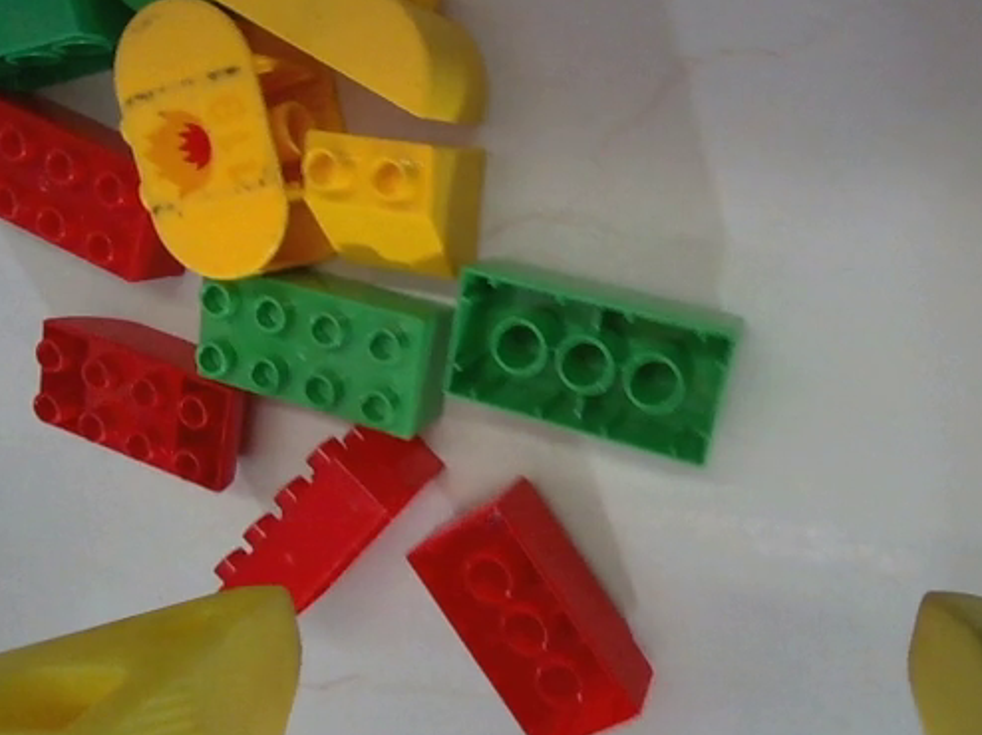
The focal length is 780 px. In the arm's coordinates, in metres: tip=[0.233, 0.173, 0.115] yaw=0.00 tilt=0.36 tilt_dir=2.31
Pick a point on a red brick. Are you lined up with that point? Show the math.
Red brick: at (529, 614)
Going straight down, the gripper lands at: (699, 427)
Offset right in the image ≈ -0.041 m
Offset up in the image ≈ -0.053 m
Image right, in the arm's axes = (cos(yaw), sin(yaw)) = (cos(0.00), sin(0.00)) = (1.000, 0.000)
Image up, in the arm's axes = (-sin(yaw), cos(yaw)) = (0.000, 1.000)
Move = offset right * image right + offset up * image up = -0.041 * (1.000, 0.000) + (-0.053) * (0.000, 1.000) = (-0.041, -0.053) m
Target = tip + move = (0.233, 0.173) + (-0.041, -0.053) = (0.192, 0.120) m
Length of the move = sqrt((-0.041)^2 + (-0.053)^2) = 0.067 m
Lined up (within 0.02 m)? 0.067 >= 0.02, so no
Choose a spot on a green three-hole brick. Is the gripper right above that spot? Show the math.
Green three-hole brick: at (593, 358)
Going straight down, the gripper lands at: (699, 427)
Offset right in the image ≈ -0.025 m
Offset up in the image ≈ 0.013 m
Image right, in the arm's axes = (cos(yaw), sin(yaw)) = (cos(0.00), sin(0.00)) = (1.000, 0.000)
Image up, in the arm's axes = (-sin(yaw), cos(yaw)) = (0.000, 1.000)
Move = offset right * image right + offset up * image up = -0.025 * (1.000, 0.000) + 0.013 * (0.000, 1.000) = (-0.025, 0.013) m
Target = tip + move = (0.233, 0.173) + (-0.025, 0.013) = (0.208, 0.186) m
Length of the move = sqrt((-0.025)^2 + 0.013^2) = 0.028 m
Lined up (within 0.02 m)? 0.028 >= 0.02, so no
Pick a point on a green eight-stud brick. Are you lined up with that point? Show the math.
Green eight-stud brick: at (321, 352)
Going straight down, the gripper lands at: (699, 427)
Offset right in the image ≈ -0.094 m
Offset up in the image ≈ 0.011 m
Image right, in the arm's axes = (cos(yaw), sin(yaw)) = (cos(0.00), sin(0.00)) = (1.000, 0.000)
Image up, in the arm's axes = (-sin(yaw), cos(yaw)) = (0.000, 1.000)
Move = offset right * image right + offset up * image up = -0.094 * (1.000, 0.000) + 0.011 * (0.000, 1.000) = (-0.094, 0.011) m
Target = tip + move = (0.233, 0.173) + (-0.094, 0.011) = (0.139, 0.184) m
Length of the move = sqrt((-0.094)^2 + 0.011^2) = 0.095 m
Lined up (within 0.02 m)? 0.095 >= 0.02, so no
